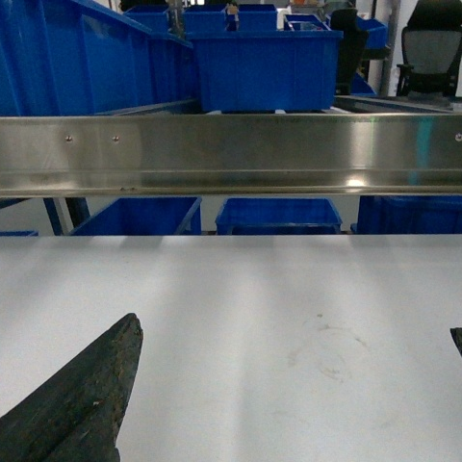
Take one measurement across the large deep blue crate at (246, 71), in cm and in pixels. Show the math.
Physical span ~ 31.7 cm
Edge pixels: (198, 71), (335, 71)
Apparent span = 335 - 198 = 137 px
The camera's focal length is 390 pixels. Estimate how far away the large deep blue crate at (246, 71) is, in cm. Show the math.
Distance from the camera = focal length * physical span / apparent span = 390 * 31.7 / 137 = 90.2 cm
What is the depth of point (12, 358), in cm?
36.9
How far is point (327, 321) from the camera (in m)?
0.410
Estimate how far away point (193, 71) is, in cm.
97.6
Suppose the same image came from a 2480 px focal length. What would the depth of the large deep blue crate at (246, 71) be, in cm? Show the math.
Distance from the camera = focal length * physical span / apparent span = 2480 * 31.7 / 137 = 573.8 cm
